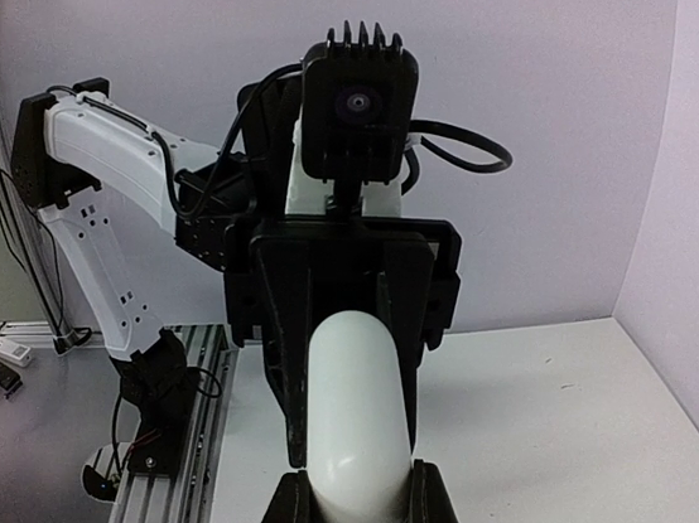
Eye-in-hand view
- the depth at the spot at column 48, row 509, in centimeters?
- ~39.9cm
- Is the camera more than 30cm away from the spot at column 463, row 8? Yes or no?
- yes
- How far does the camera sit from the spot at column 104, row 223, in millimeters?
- ~415mm
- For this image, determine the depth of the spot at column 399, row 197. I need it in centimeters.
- ~18.9cm
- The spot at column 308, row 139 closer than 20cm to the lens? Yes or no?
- yes
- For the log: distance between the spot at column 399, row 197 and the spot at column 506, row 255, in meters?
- ~0.544m
